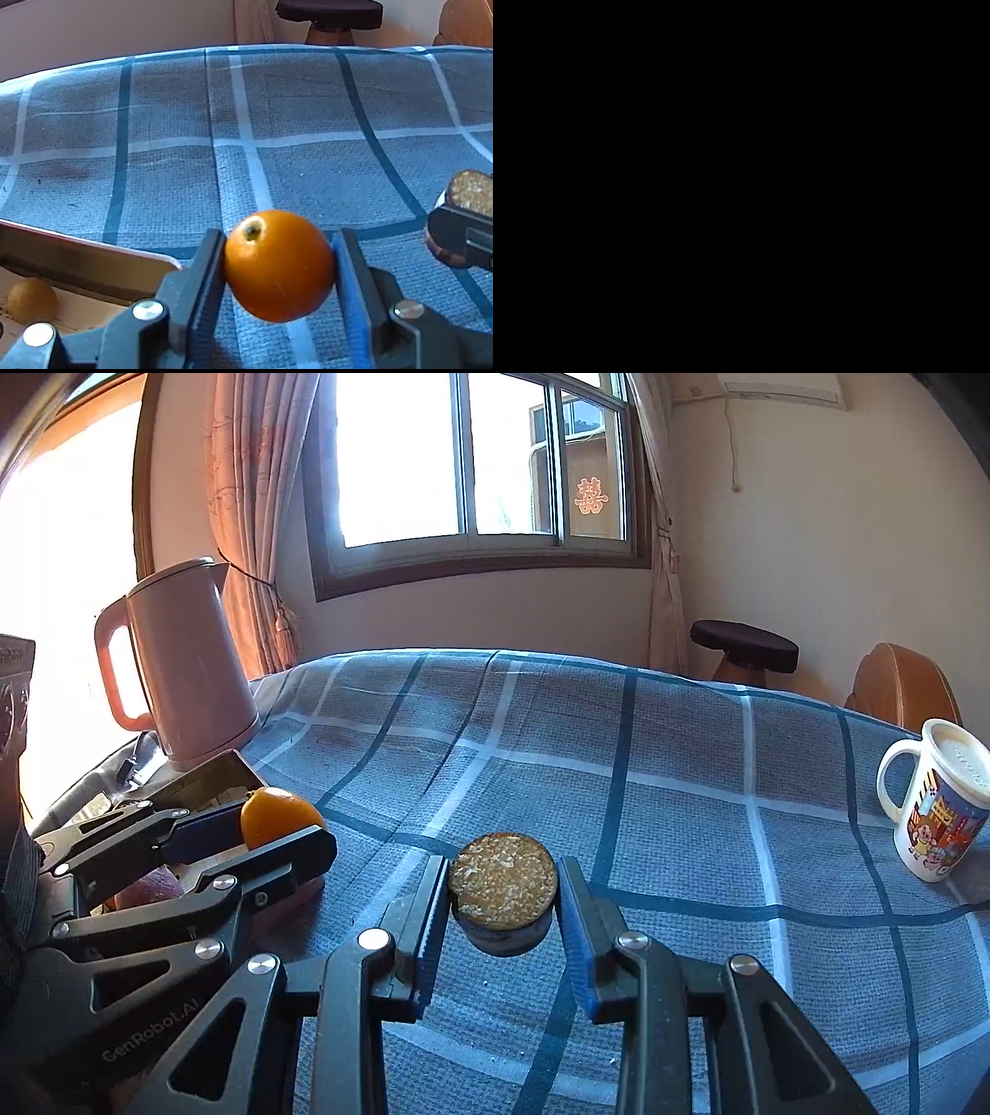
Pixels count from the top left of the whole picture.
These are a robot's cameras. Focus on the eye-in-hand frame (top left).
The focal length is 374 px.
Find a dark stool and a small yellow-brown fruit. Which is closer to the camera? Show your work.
Dark stool: at (329, 15), depth ≈ 186.0 cm
Small yellow-brown fruit: at (32, 299), depth ≈ 14.4 cm
Comparison: 14.4 < 186.0
Answer: small yellow-brown fruit
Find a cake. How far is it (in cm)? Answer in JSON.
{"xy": [479, 195], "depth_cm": 14.0}
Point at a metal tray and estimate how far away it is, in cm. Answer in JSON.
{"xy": [58, 247], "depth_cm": 15.5}
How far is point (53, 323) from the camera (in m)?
0.153
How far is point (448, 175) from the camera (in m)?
0.275
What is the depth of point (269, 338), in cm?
15.8
